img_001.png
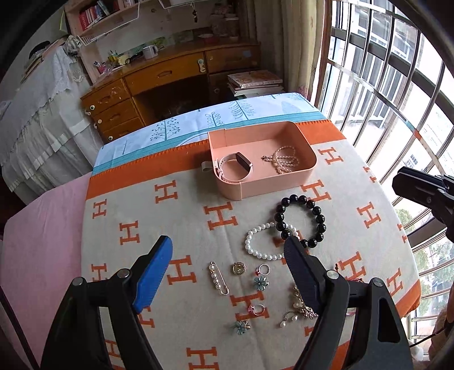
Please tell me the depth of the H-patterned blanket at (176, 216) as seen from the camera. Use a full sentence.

The z-distance from the camera to the H-patterned blanket at (176, 216) is 292mm.

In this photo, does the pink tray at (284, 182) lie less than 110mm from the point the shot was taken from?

No

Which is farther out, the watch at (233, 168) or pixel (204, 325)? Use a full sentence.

Checking the watch at (233, 168) against pixel (204, 325), the farther from the camera turns out to be the watch at (233, 168).

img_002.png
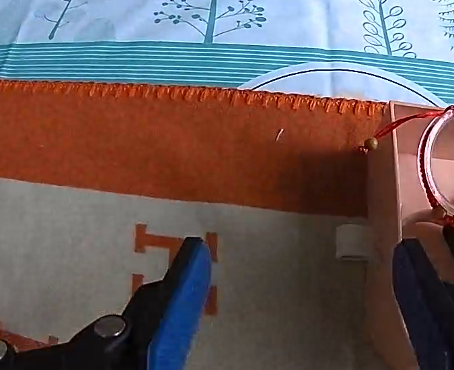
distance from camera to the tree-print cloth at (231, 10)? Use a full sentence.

The tree-print cloth at (231, 10) has a depth from the camera of 289mm.

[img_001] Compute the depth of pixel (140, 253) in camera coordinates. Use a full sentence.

The camera is separated from pixel (140, 253) by 262mm.

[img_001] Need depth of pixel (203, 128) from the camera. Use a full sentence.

Pixel (203, 128) appears at a camera distance of 408mm.

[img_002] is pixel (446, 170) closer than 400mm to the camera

Yes

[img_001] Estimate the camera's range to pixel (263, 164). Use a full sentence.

The camera sees pixel (263, 164) at a depth of 325mm.

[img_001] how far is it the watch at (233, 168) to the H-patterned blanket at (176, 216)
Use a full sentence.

The straight-line distance between the watch at (233, 168) and the H-patterned blanket at (176, 216) is 137mm.

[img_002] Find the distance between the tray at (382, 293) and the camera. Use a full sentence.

The photo places the tray at (382, 293) at a depth of 175mm.

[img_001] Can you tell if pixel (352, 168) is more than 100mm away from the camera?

Yes

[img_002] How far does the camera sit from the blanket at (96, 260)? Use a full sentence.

Along the camera's viewing axis, the blanket at (96, 260) is 218mm out.

